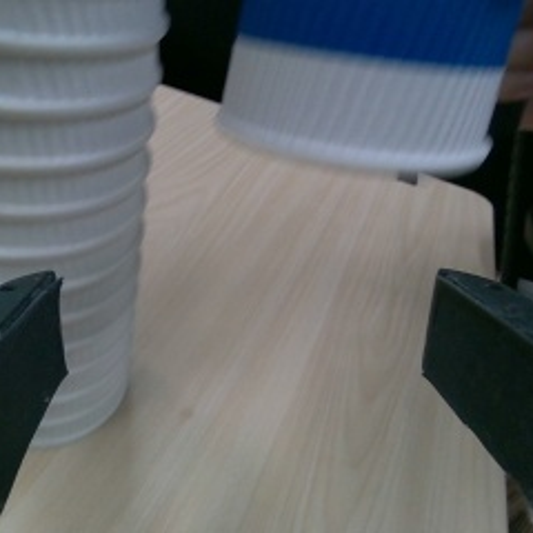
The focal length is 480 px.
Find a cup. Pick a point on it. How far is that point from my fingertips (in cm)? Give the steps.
Where the fingertips would meet: pixel (239, 298), depth ≈ 11.4 cm
Cup: pixel (365, 76), depth ≈ 10.4 cm
Ahead = object depth − fingertip depth = 10.4 − 11.4 = -1.0 cm
Right of the fingertips ≈ 2.7 cm
Down from the fingertips ≈ -4.9 cm
Total distance = √(ahead² + right² + down²) = √((-1.0)² + 2.7² + (-4.9)²) = 5.7 cm
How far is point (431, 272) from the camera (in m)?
0.37
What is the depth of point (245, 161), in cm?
46.7
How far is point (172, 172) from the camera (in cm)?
42.6
